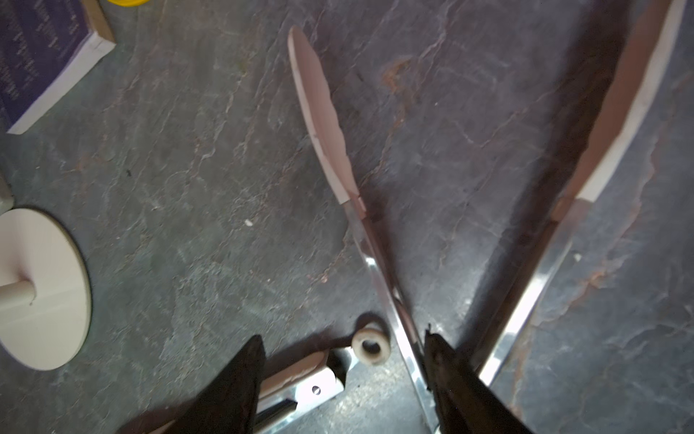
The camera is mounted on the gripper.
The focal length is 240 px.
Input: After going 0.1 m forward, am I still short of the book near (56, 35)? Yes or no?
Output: Yes
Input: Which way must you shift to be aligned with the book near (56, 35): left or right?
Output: Left
